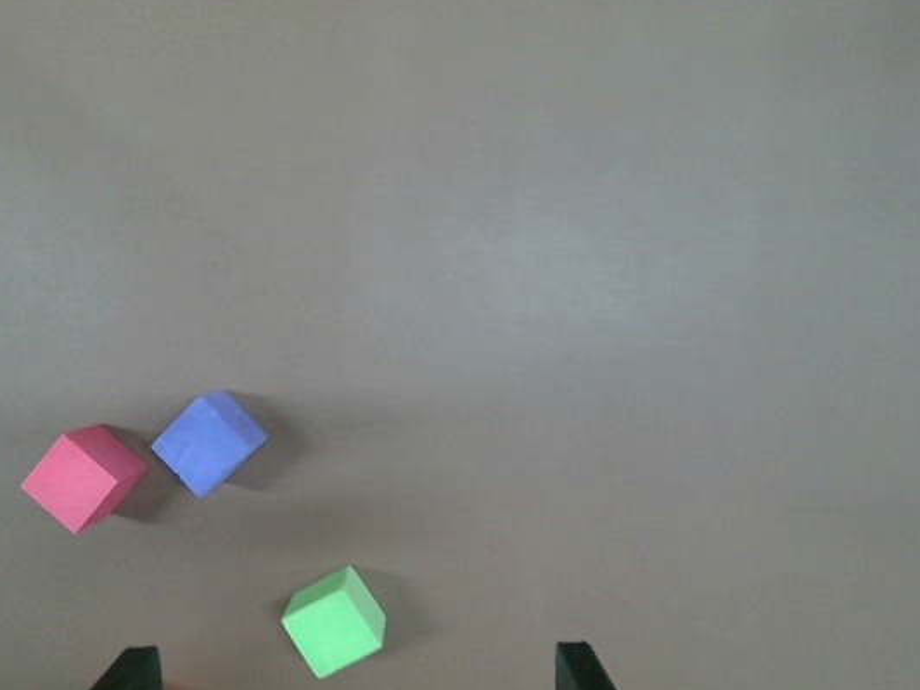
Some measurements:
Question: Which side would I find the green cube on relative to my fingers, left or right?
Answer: left

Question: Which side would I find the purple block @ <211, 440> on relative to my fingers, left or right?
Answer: left

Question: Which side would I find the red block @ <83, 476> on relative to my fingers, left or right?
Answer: left

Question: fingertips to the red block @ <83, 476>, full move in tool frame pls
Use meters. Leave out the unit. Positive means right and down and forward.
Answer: [-0.242, 0.036, 0.367]

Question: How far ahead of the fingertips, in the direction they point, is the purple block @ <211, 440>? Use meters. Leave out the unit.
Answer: 0.368

